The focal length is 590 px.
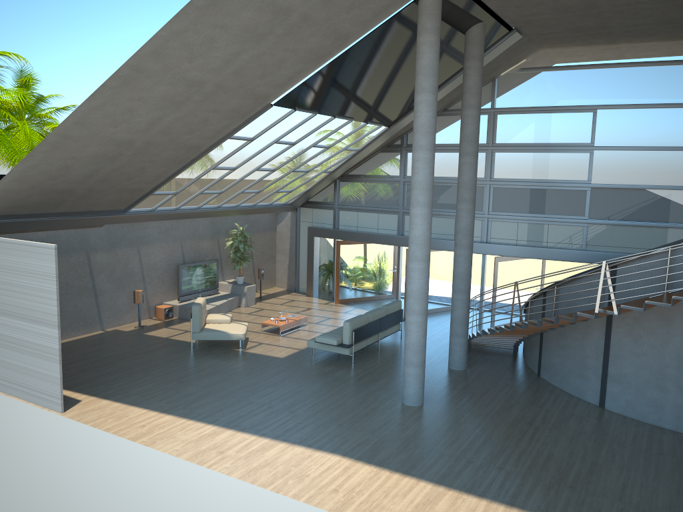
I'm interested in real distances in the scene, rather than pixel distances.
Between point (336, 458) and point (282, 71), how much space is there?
6.30 m

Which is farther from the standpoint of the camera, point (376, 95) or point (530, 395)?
point (376, 95)

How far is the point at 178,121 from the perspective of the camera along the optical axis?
10278 millimetres

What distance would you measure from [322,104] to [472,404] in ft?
21.4

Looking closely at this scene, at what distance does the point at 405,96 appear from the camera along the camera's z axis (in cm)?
1362

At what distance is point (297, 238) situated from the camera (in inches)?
780

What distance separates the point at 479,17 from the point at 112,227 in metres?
9.72

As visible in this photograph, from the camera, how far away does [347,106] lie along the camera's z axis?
12.8 m

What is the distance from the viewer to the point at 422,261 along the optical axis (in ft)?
32.6

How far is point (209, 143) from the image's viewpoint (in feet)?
38.5

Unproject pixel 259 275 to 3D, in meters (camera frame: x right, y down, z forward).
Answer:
(-2.57, 0.60, 18.58)

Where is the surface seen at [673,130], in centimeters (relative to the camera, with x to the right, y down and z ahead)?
(762, -289, 1359)

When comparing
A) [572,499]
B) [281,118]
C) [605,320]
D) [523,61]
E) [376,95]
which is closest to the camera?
[572,499]

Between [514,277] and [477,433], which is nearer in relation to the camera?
[477,433]

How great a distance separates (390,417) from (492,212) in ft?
25.0

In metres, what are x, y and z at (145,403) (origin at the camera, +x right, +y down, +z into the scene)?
(-3.37, 2.52, 10.14)

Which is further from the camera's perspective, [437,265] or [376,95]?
[437,265]

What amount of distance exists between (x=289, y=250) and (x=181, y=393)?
9947 mm

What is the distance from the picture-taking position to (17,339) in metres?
10.0

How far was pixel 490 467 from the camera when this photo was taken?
8190 mm

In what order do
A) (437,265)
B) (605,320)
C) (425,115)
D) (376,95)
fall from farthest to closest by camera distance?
(437,265) > (376,95) > (605,320) > (425,115)

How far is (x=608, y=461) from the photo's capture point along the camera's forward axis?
846 cm

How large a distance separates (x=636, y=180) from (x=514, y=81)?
3834mm
